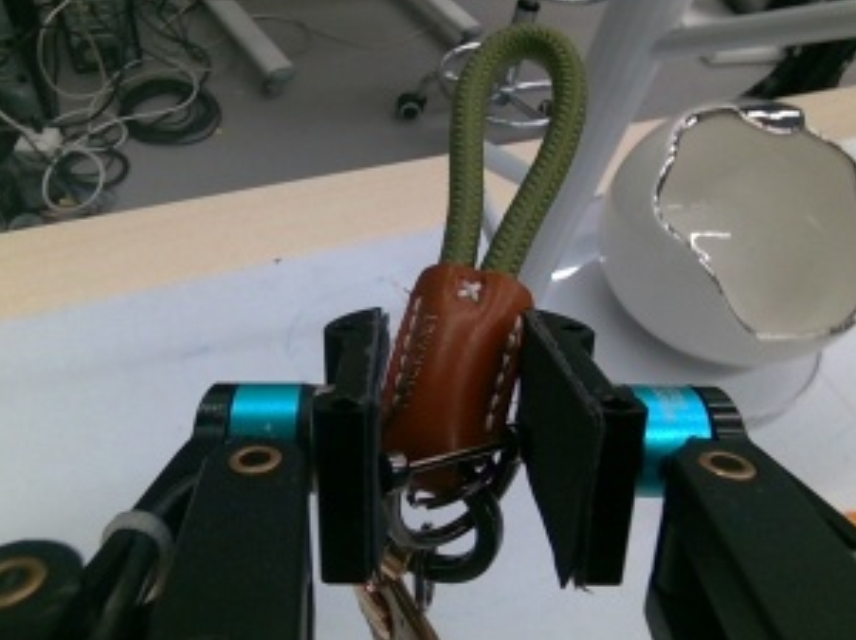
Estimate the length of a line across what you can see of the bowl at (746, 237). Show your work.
Physical size ≈ 13.4 cm
Edge pixels: (649, 331), (834, 146)
Size in pixels = sqrt((834 - 649)^2 + (331 - 146)^2) = 262 px
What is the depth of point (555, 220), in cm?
21.4
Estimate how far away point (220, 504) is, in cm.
6.1
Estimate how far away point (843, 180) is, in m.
0.313
